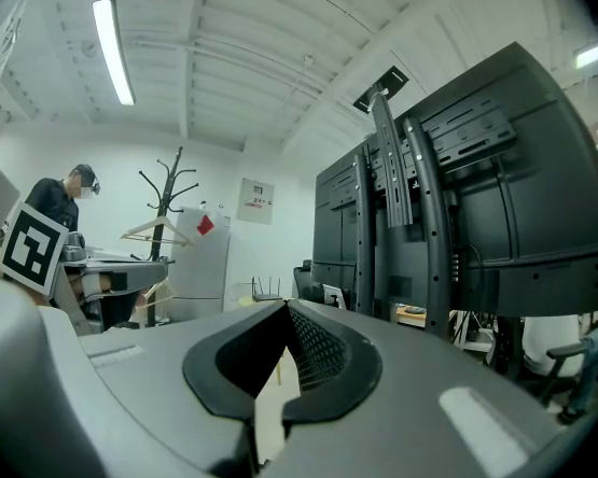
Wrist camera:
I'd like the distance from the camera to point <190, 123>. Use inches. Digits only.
66.5
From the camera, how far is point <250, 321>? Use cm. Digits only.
7.9
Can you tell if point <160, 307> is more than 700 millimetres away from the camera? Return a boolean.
True
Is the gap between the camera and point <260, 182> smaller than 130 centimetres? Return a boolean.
False
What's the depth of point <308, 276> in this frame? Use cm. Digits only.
229.4
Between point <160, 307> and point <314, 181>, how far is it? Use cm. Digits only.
273.5
